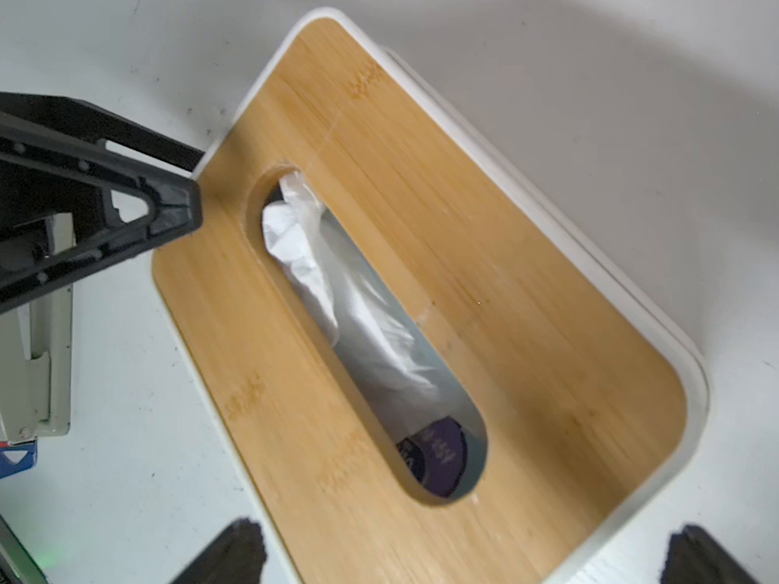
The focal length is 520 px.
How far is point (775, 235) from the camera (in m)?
0.200
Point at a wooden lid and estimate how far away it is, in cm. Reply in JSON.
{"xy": [509, 358], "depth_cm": 14.6}
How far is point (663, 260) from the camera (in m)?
0.213
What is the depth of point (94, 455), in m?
0.332
